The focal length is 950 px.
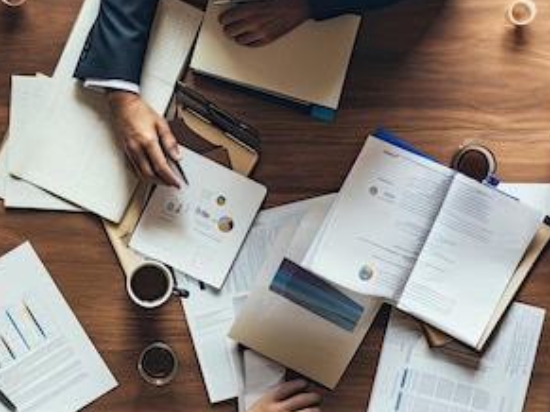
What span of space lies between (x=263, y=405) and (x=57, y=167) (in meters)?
0.57

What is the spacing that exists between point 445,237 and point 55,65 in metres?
0.77

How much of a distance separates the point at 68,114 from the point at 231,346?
1.71ft

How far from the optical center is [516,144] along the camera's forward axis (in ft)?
5.86

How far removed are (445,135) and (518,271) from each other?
0.90 feet

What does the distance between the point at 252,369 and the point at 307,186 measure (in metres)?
0.35

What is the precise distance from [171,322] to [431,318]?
461 millimetres

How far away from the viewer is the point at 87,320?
5.53 ft

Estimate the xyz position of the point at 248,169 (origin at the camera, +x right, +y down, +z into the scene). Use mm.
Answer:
(-49, -67, 1734)

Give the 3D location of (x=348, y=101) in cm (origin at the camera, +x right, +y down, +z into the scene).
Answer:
(13, -19, 176)

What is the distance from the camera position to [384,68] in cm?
177

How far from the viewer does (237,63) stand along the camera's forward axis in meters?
1.74

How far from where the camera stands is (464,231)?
174 cm

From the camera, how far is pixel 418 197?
5.74 ft

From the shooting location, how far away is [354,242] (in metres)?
1.73

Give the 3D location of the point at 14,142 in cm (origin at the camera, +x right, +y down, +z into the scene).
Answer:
(-48, -12, 170)

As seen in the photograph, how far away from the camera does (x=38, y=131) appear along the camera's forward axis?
1717 millimetres

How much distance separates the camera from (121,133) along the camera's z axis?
1.72m
